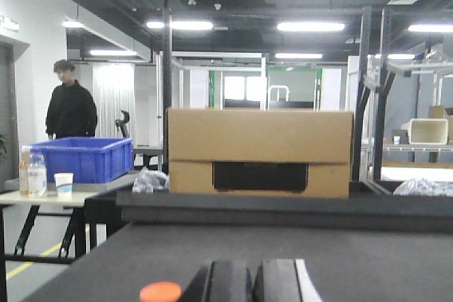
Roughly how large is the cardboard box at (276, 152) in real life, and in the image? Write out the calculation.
Actual size ≈ 45.3 cm
Edges: (169, 148), (350, 155)
Size in the image = sqrt((350 - 169)^2 + (155 - 148)^2) = 181 px
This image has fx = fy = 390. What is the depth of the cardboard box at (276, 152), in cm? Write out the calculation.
Depth = focal length * actual size / size in the image = 390 * 45.3 / 181 = 97.6 cm
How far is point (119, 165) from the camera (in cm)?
178.3
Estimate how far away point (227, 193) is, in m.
0.99
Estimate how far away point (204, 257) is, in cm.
76.2
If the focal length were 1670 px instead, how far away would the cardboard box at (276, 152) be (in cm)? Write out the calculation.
Depth = focal length * actual size / size in the image = 1670 * 45.3 / 181 = 418.0 cm
